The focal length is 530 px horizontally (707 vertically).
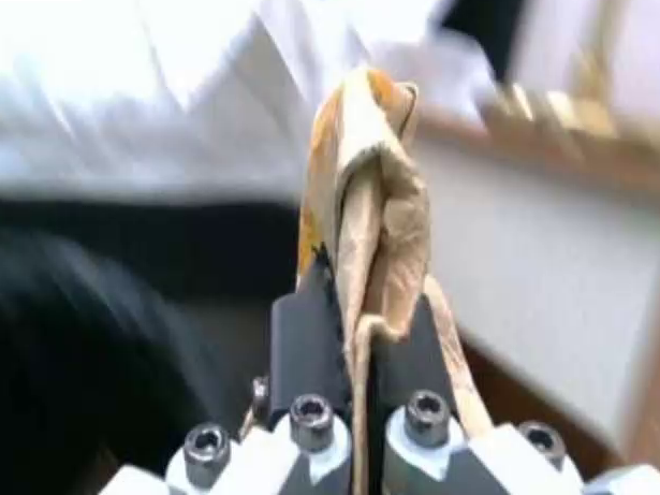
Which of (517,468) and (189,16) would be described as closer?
(517,468)

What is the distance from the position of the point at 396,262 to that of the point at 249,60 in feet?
1.425

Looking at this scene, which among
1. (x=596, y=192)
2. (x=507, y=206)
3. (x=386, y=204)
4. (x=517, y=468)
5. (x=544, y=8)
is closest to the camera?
(x=517, y=468)

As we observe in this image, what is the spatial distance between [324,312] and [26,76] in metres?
0.509

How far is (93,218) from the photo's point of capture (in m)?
0.604

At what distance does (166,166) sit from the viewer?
0.598 m

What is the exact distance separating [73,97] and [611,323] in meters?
0.531

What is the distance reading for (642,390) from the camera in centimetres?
42.2

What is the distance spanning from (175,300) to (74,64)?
0.266 meters

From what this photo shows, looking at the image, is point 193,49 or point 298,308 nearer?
point 298,308

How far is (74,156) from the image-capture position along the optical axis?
0.549 m

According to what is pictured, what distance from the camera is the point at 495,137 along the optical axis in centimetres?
55.9

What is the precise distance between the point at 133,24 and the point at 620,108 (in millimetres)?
669

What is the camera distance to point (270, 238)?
0.742 meters

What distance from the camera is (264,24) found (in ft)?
1.663

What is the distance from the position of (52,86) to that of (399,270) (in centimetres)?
51.6

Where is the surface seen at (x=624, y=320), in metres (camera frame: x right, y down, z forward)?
(0.234, 0.045, 0.434)

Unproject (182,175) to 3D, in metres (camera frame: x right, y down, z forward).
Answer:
(-0.175, -0.063, 0.608)

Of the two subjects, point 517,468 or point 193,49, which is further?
point 193,49

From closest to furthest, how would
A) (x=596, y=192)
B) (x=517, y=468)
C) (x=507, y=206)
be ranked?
(x=517, y=468) < (x=596, y=192) < (x=507, y=206)

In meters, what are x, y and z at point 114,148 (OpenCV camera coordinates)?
(-0.240, -0.082, 0.565)

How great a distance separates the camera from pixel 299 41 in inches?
21.84

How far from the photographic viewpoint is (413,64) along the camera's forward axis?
793 millimetres
